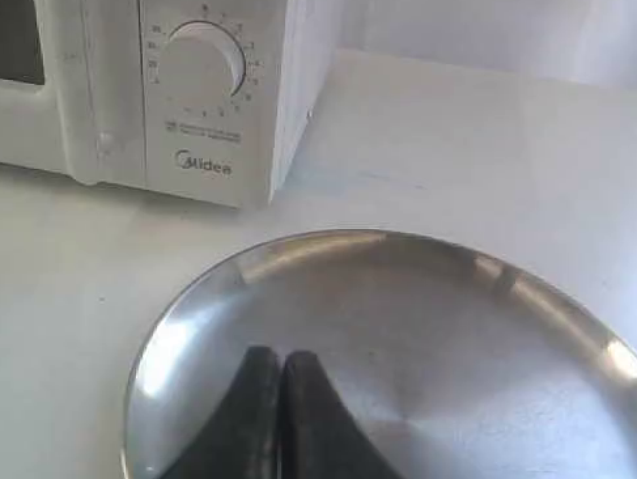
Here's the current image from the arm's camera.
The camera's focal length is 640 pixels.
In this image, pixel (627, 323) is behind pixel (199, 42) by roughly 5.7 cm.
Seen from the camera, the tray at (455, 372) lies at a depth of 34.1 cm.
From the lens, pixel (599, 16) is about 72.1 cm away.
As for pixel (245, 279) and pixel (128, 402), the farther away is pixel (245, 279).
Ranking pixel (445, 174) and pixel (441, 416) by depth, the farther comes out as pixel (445, 174).
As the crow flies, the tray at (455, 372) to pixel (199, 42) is 21.9 cm.
